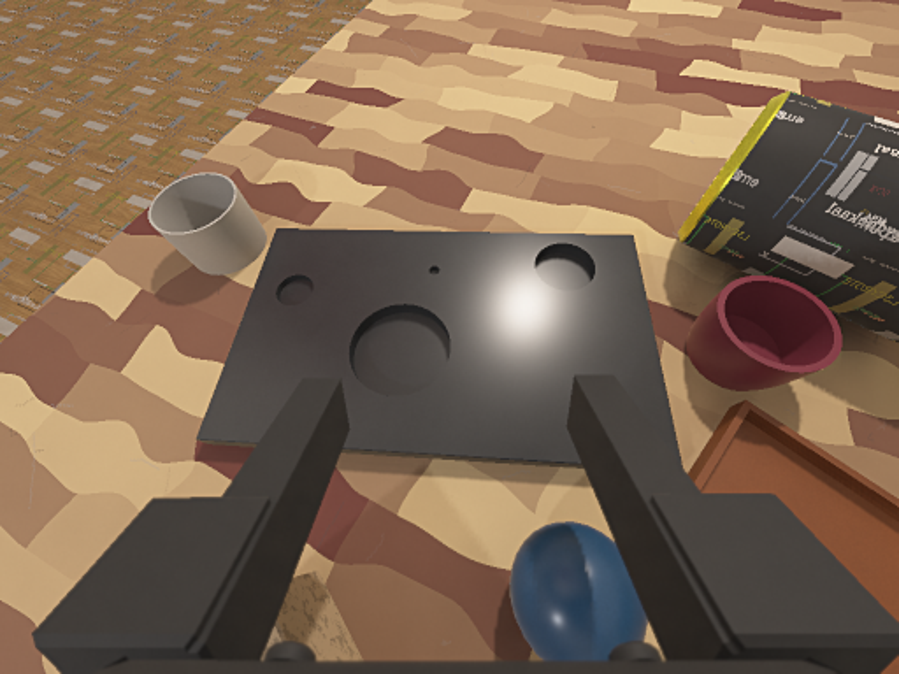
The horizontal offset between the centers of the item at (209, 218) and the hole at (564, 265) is 20.4 cm.
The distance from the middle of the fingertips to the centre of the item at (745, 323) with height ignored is 14.0 cm.
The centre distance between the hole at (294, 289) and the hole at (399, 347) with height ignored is 7.0 cm.
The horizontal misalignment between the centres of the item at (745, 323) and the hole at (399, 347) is 16.2 cm.
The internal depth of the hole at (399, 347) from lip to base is 0.8 cm.
